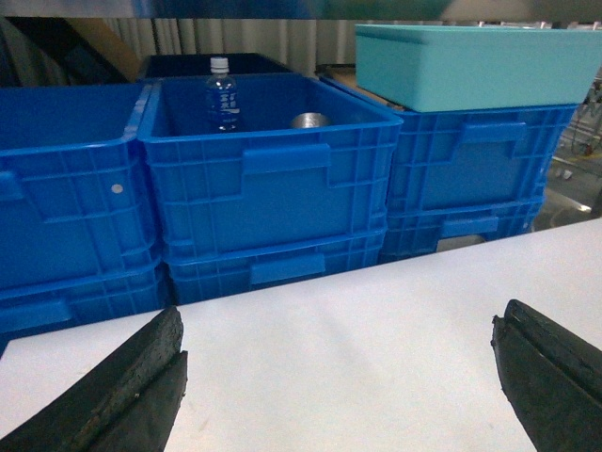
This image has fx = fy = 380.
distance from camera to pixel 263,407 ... 362mm.
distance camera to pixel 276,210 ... 482mm.
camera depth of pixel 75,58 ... 1060mm.
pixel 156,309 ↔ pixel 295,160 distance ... 265mm.
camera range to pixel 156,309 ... 495mm.
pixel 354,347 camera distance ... 431mm.
